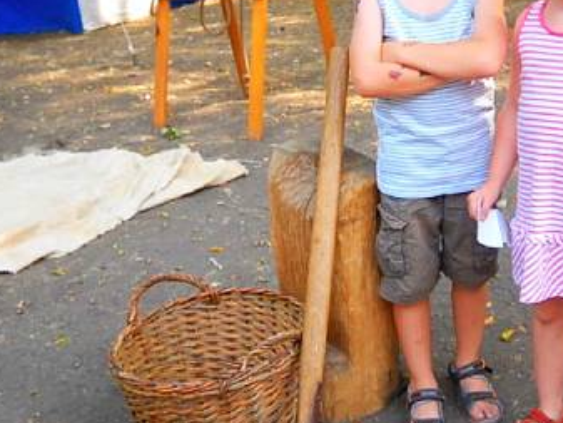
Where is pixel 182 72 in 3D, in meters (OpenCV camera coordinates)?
(-0.77, -1.09, 6.94)

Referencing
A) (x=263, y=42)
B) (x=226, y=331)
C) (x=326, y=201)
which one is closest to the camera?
(x=326, y=201)

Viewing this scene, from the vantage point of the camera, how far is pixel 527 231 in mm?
2100

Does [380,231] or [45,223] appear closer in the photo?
[380,231]

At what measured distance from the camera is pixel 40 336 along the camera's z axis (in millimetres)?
3304

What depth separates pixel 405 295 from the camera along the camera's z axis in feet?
7.79

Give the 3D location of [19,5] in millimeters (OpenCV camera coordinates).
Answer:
(-2712, -2139, 9232)

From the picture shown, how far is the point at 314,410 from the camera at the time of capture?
217 centimetres

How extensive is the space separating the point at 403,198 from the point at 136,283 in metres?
1.64

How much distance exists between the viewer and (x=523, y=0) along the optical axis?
8072 mm

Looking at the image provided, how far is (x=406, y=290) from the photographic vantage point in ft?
7.78

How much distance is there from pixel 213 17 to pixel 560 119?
297 inches

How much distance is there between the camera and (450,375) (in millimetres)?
2717

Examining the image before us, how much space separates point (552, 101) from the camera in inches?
78.3

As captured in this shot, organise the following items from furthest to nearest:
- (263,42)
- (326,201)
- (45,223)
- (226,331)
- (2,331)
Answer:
1. (263,42)
2. (45,223)
3. (2,331)
4. (226,331)
5. (326,201)

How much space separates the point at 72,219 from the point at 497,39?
8.57 feet

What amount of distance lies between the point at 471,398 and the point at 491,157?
745mm

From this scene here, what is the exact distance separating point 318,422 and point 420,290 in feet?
1.47

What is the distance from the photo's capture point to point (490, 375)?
2717 millimetres

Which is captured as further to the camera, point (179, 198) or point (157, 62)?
point (157, 62)

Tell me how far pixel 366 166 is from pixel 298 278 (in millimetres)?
386

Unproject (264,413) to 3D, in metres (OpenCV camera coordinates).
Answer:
(-0.04, 0.51, 2.26)

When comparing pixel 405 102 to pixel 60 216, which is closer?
pixel 405 102
